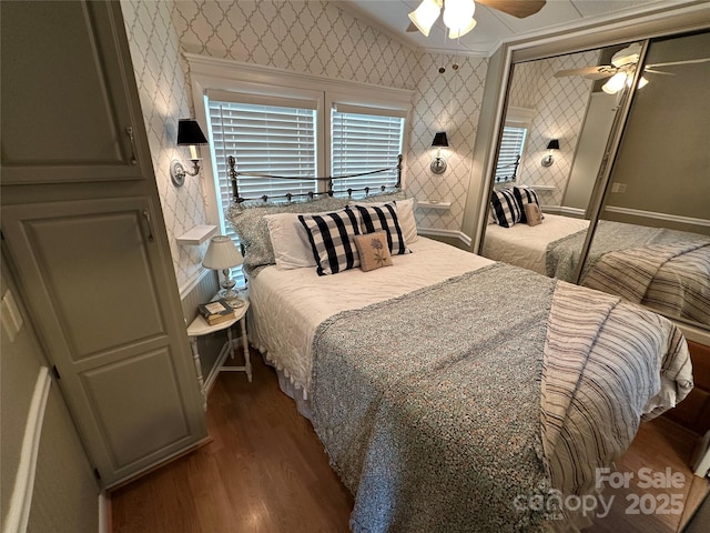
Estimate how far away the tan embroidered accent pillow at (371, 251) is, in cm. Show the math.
Endpoints: (369, 233), (377, 269)
Actual span ≈ 26.4 cm
Apparent span = sqrt((377 - 369)^2 + (269 - 233)^2) = 37 px
Focal length ≈ 310 px
Depth = focal length * actual span / apparent span = 310 * 26.4 / 37 = 221.2 cm
